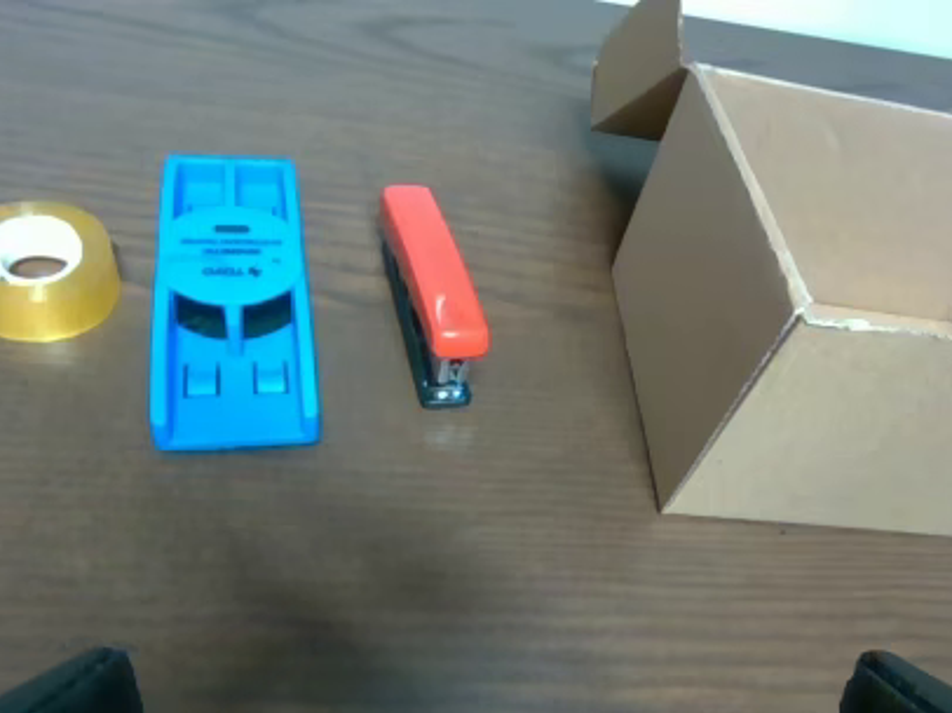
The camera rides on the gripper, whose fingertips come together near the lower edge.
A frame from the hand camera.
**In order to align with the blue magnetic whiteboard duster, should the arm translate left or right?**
left

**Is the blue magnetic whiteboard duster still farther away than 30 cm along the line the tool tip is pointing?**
no

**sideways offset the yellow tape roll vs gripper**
left: 15.0 cm

